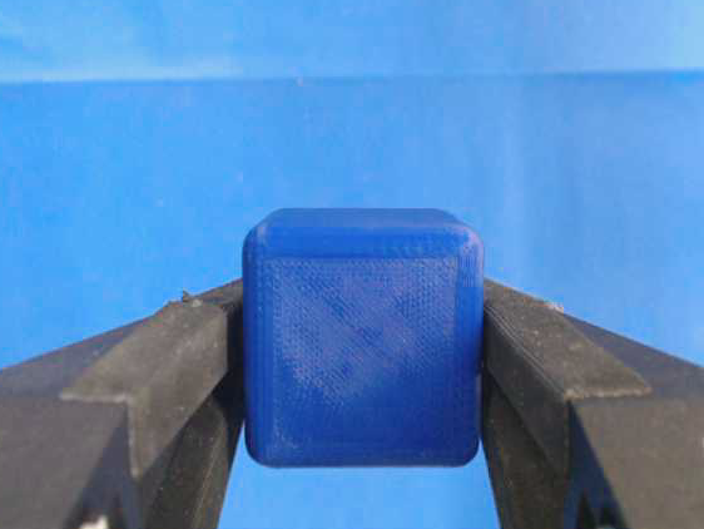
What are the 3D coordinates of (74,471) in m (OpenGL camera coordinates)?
(-0.031, -0.023, -0.089)

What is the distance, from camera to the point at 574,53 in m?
0.33

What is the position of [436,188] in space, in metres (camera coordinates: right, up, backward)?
(0.036, 0.032, -0.340)

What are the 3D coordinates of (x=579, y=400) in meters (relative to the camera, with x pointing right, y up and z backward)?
(0.027, -0.016, -0.093)

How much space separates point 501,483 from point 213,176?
23.2cm

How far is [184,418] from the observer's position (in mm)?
113

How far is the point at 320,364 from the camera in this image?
12.6 cm

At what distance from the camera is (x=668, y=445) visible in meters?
0.09

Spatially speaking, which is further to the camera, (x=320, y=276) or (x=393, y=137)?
(x=393, y=137)

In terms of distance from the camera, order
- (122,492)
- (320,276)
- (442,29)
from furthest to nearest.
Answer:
(442,29)
(320,276)
(122,492)

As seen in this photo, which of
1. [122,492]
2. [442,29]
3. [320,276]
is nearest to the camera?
[122,492]

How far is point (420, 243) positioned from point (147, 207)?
9.19 inches

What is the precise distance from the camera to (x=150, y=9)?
32.3 centimetres

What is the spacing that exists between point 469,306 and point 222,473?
5.0cm

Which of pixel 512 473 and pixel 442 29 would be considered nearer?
pixel 512 473

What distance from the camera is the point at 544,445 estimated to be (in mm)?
107

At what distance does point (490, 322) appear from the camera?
0.13m

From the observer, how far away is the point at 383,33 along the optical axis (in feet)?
1.08

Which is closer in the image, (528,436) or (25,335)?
(528,436)

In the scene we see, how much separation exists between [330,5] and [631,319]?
18.7 cm

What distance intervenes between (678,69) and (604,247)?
0.08 m

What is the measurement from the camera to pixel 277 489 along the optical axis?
358 mm

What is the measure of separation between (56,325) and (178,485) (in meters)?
0.24
